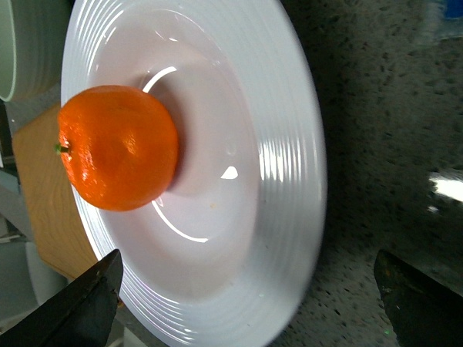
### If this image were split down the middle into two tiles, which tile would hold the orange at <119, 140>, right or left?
Left.

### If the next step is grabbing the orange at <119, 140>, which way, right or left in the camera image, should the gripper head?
Left.

